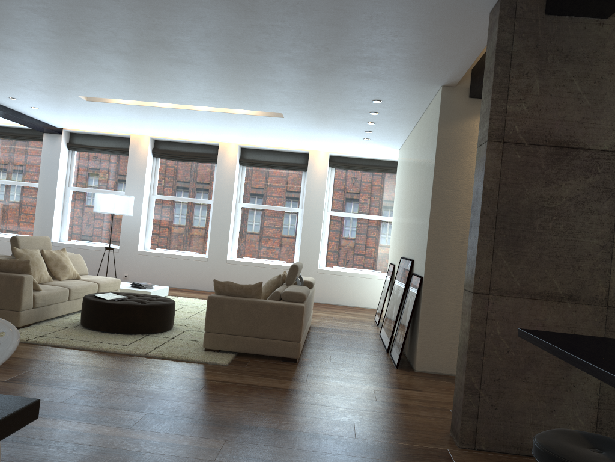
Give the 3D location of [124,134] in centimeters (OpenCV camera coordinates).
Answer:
(-376, -197, 1091)

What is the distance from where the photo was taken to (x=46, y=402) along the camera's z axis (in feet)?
11.8

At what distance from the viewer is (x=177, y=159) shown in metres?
11.1

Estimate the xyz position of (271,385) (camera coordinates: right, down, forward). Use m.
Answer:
(-0.30, 1.31, 4.53)

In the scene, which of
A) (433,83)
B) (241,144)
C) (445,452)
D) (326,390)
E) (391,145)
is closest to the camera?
(445,452)

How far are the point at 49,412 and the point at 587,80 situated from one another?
4101mm

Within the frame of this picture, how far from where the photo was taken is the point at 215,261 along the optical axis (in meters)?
10.7

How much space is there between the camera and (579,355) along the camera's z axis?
202 centimetres

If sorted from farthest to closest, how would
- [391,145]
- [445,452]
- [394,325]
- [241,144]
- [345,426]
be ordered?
1. [241,144]
2. [391,145]
3. [394,325]
4. [345,426]
5. [445,452]

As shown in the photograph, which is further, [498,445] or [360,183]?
[360,183]

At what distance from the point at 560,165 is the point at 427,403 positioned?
2193mm

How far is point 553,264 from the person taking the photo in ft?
11.4

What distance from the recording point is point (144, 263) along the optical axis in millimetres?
10828

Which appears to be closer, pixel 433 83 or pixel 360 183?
pixel 433 83

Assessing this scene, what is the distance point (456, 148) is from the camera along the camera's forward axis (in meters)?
5.56

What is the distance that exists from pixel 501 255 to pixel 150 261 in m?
8.58

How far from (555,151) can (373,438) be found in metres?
2.24

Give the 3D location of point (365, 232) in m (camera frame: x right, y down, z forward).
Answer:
(1.19, 0.03, 10.91)

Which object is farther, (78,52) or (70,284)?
(70,284)

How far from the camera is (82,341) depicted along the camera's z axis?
17.5ft

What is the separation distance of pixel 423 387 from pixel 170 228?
751 cm

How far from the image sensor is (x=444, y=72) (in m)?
5.16

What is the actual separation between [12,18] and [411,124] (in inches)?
194
